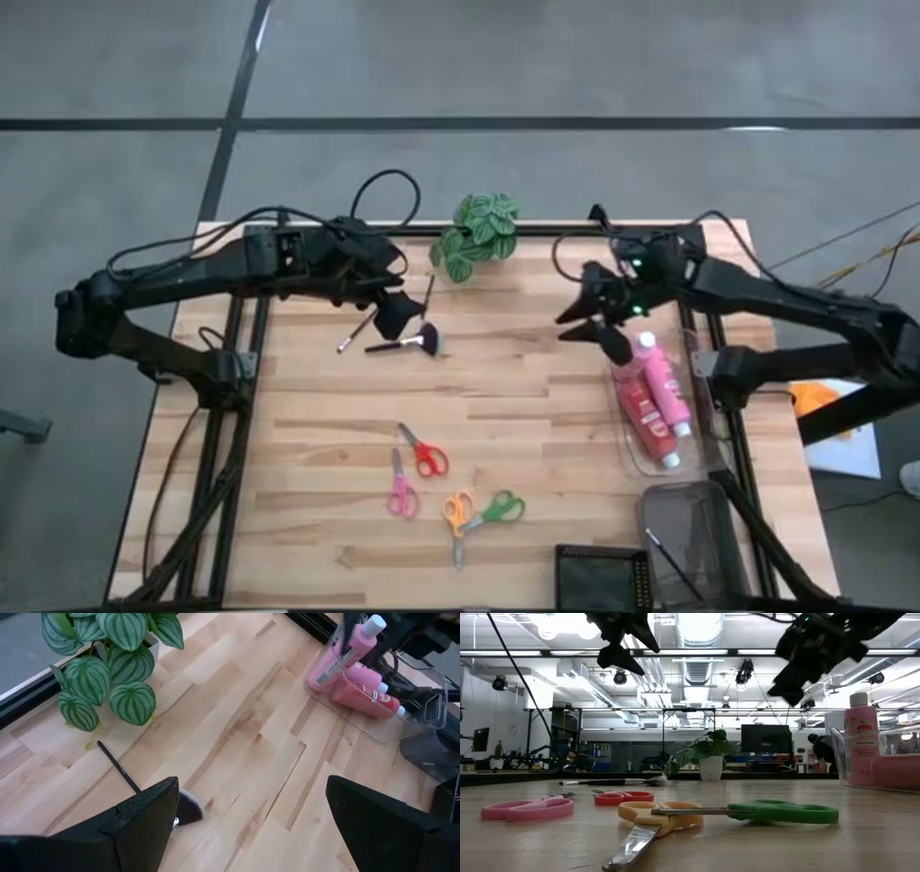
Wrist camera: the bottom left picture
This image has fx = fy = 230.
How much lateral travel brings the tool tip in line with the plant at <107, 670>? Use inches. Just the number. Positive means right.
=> -6.5
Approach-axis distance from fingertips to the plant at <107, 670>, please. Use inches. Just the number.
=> 8.0
